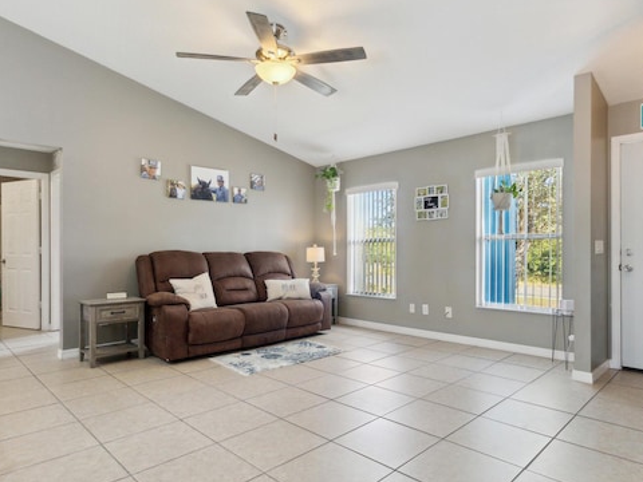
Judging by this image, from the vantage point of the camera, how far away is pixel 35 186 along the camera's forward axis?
622 cm

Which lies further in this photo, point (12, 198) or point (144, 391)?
point (12, 198)

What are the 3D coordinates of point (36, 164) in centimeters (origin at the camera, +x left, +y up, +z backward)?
(401, 107, -605)

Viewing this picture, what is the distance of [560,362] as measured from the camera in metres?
3.99

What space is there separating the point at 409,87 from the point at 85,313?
399 cm

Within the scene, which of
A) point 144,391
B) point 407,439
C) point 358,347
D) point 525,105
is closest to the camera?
point 407,439

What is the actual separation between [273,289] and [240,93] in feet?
8.52

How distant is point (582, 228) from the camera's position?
11.3ft

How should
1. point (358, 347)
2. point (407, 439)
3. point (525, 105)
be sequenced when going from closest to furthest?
point (407, 439)
point (525, 105)
point (358, 347)

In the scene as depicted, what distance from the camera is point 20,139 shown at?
4.26 m

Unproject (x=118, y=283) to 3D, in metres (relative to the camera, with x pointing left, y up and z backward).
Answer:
(2.31, -0.49, -4.79)

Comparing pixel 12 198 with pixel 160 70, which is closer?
pixel 160 70

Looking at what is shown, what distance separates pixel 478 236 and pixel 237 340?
3044 mm

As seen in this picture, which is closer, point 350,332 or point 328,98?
point 328,98

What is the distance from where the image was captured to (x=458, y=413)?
2803 mm

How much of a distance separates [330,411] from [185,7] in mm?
3384

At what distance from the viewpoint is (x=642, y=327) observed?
3677mm

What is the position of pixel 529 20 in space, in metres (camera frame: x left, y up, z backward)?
(-1.49, 1.56, -2.92)

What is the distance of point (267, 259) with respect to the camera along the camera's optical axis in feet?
19.2

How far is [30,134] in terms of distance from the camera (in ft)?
14.1

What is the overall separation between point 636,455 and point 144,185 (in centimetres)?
515

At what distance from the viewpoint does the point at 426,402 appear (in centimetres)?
302

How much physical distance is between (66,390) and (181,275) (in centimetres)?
175
